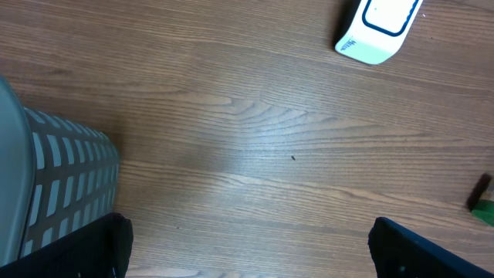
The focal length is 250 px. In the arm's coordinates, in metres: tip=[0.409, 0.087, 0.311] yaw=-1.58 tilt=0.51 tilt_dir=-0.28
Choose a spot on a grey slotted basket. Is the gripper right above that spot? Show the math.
Grey slotted basket: pixel (76, 157)
Going straight down, the gripper lands at: (218, 166)
Gap right in the picture ~ -0.132 m
Gap up in the picture ~ 0.020 m
Picture right, in the arm's axes = (cos(yaw), sin(yaw)) = (cos(-1.58), sin(-1.58)) = (-0.009, -1.000)
Picture up, in the arm's axes = (-sin(yaw), cos(yaw)) = (1.000, -0.009)
Move = gap right * picture right + gap up * picture up = -0.132 * (-0.009, -1.000) + 0.020 * (1.000, -0.009) = (0.021, 0.132) m
New position = tip + move = (0.409, 0.087) + (0.021, 0.132) = (0.430, 0.219) m
Distance to move = sqrt(0.021**2 + 0.132**2) = 0.134 m
Lined up (within 0.02 m)? 0.134 >= 0.02, so no
